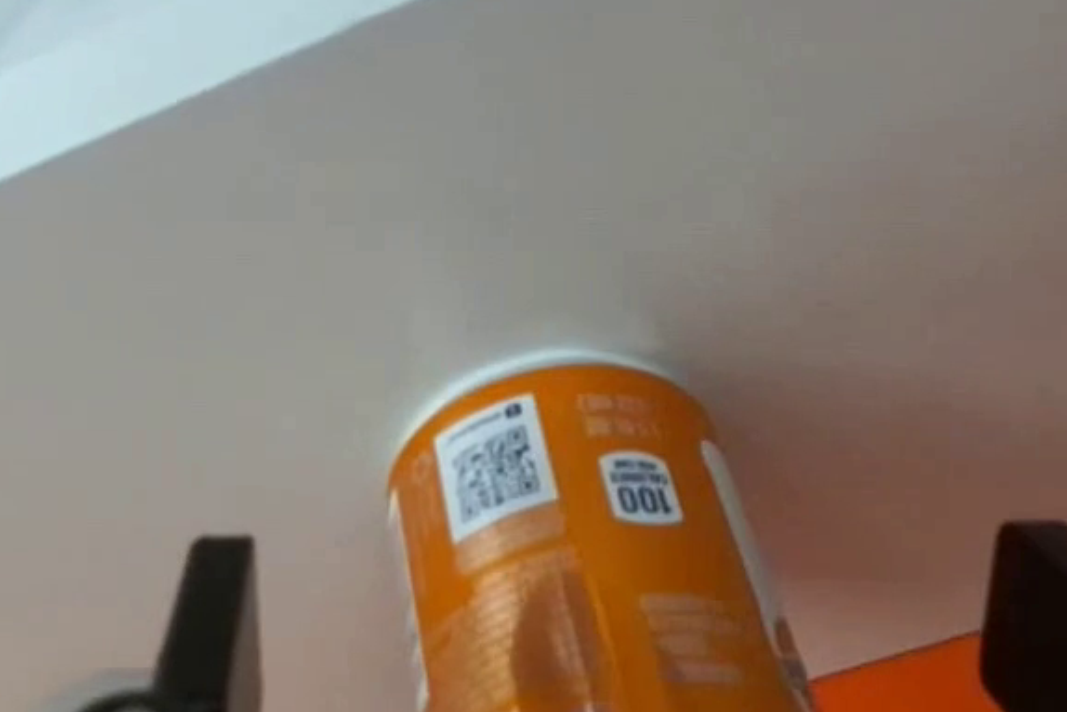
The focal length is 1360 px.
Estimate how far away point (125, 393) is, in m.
0.210
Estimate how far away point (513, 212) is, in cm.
19.2
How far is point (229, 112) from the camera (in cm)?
17.4
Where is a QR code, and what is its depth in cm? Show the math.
Position in the image: (491, 450)
Endpoints: (443, 482), (543, 452)
Span in the image = √((543 − 443)² + (482 − 452)²) = 104 px
Real span ≈ 1.6 cm
Distance = focal length × real span ÷ span in the image = 1360 × 1.6 ÷ 104 = 20.9 cm
